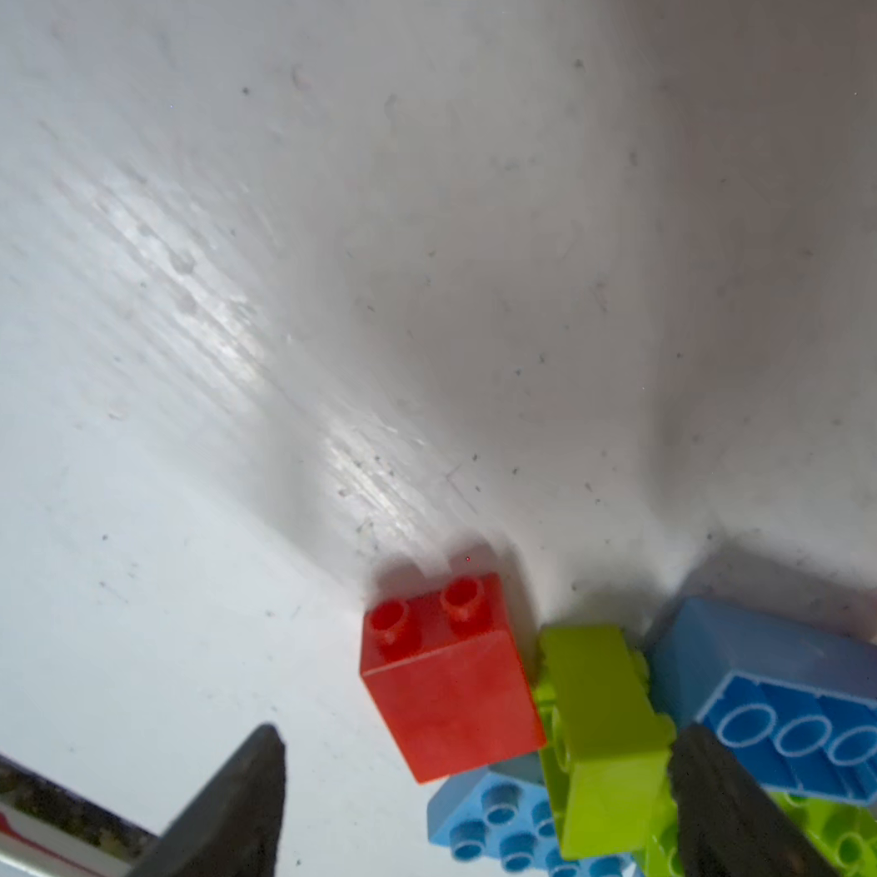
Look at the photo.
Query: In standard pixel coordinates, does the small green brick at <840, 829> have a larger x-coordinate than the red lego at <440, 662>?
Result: yes
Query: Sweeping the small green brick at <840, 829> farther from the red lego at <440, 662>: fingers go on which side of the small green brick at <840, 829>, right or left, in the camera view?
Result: left
